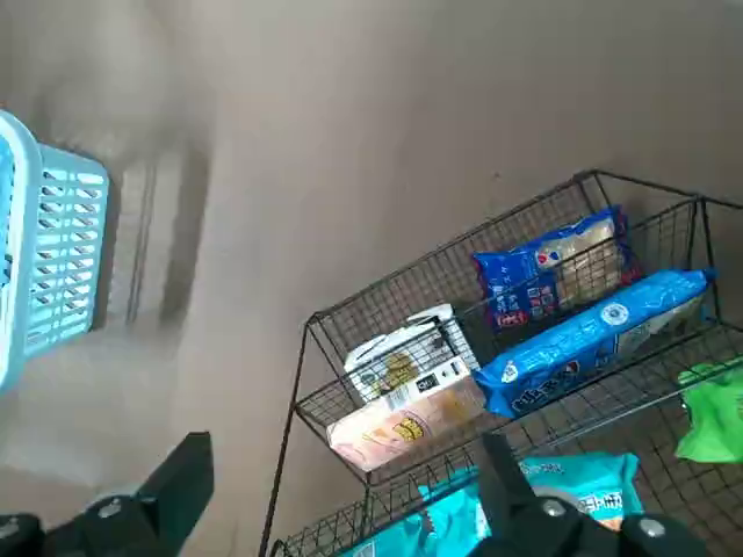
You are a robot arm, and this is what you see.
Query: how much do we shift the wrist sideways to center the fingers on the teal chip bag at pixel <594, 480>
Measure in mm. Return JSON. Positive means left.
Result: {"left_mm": -128}
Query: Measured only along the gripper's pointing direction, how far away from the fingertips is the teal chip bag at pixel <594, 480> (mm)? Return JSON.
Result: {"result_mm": 79}
